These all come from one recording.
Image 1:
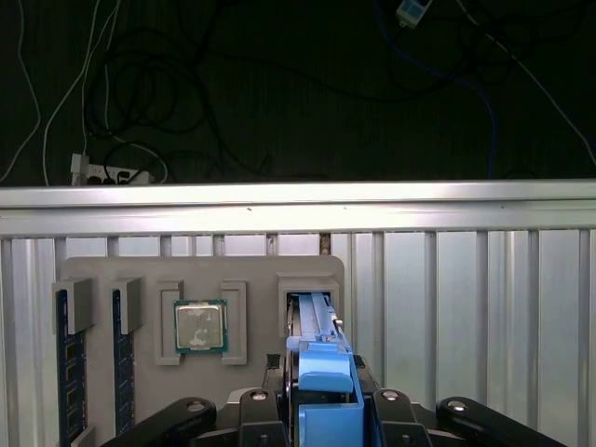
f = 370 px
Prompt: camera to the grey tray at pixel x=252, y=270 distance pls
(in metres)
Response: approximately 0.272 m

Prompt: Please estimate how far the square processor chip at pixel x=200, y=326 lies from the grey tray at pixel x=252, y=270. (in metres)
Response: approximately 0.054 m

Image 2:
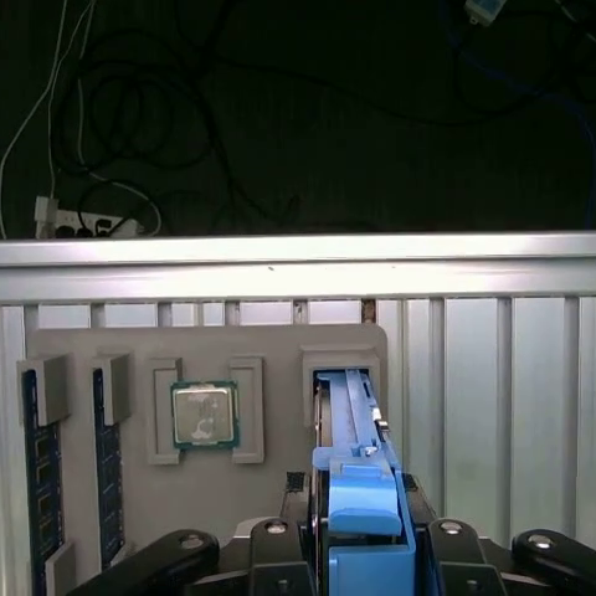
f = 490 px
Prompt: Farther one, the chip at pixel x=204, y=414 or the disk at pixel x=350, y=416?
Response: the chip

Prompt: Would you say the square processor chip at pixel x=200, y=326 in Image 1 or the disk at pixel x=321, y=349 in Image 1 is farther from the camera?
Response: the square processor chip

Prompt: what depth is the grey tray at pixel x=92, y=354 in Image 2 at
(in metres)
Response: approximately 0.277 m

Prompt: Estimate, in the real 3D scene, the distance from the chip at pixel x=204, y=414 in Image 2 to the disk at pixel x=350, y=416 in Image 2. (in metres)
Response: approximately 0.115 m

